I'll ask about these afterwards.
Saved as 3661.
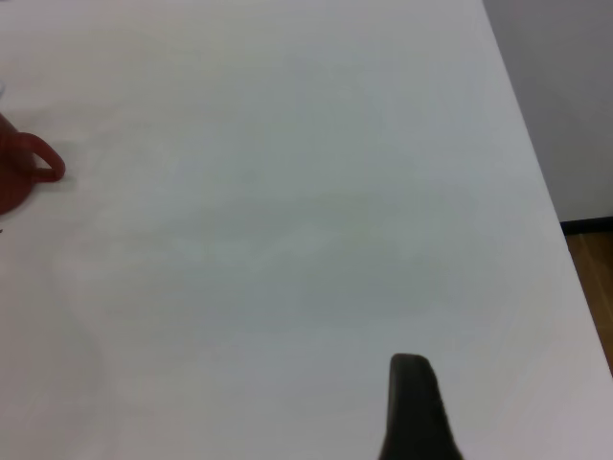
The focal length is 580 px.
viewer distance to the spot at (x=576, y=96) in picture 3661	104 centimetres
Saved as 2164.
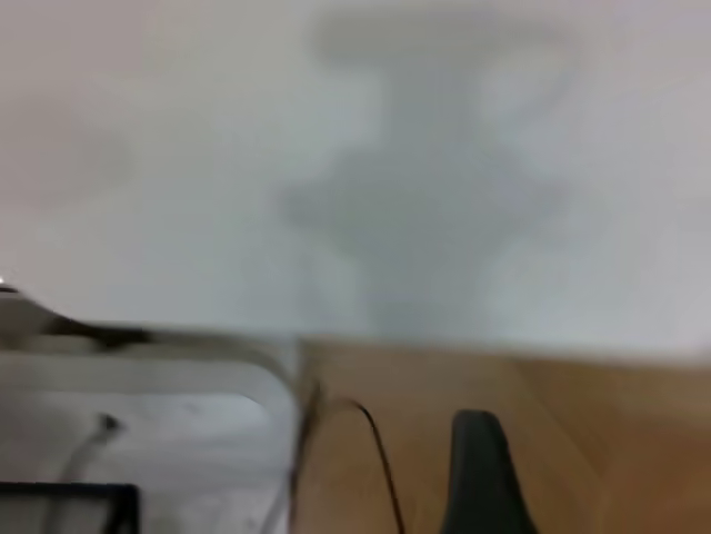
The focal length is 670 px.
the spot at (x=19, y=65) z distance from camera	35 centimetres
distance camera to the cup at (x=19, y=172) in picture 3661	54 centimetres
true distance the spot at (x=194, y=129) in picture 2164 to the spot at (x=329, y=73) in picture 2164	8 centimetres
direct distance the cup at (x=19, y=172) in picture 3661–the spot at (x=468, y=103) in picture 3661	45 centimetres
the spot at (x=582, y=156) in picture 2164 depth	39 centimetres
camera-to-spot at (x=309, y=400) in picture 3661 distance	47 centimetres
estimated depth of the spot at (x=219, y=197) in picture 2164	38 centimetres
